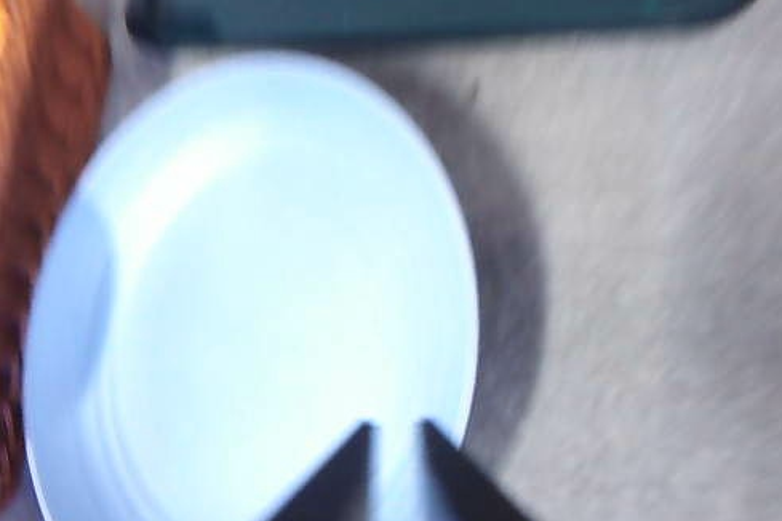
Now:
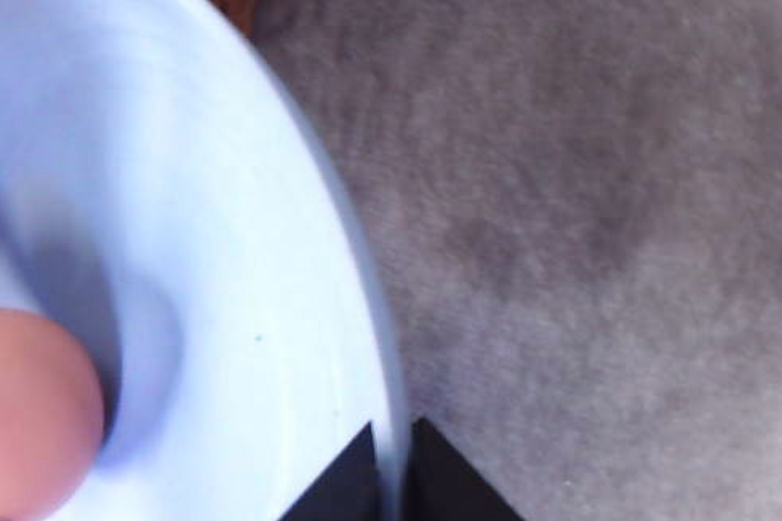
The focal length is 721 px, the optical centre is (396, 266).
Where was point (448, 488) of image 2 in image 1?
on the gripper
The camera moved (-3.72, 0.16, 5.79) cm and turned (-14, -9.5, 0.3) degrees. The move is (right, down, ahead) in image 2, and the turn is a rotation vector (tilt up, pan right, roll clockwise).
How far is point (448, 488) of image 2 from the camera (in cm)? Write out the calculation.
Match in image 1: it moves with the camera, so can't triangulate
Estimated depth ~ 9.6 cm
